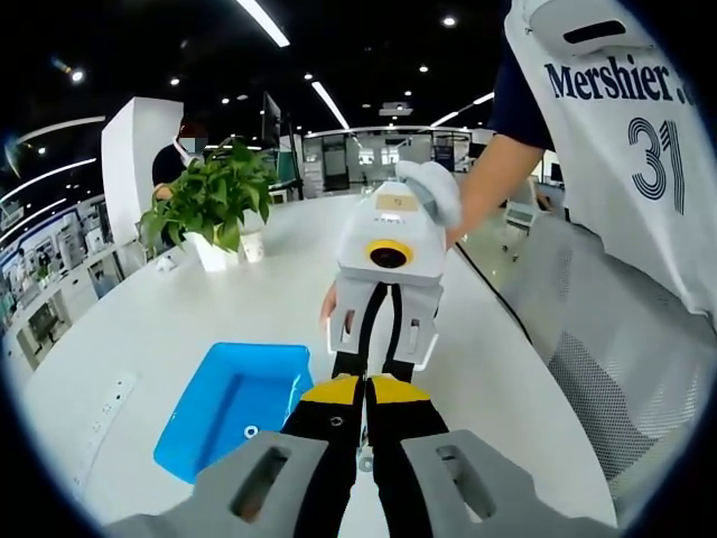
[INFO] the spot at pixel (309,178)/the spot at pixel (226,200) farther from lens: spot at pixel (309,178)
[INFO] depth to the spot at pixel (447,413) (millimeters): 191
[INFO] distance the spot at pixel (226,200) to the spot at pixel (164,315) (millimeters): 285
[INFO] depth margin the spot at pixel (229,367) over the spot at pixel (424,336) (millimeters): 69
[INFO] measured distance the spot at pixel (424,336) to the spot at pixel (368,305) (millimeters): 49
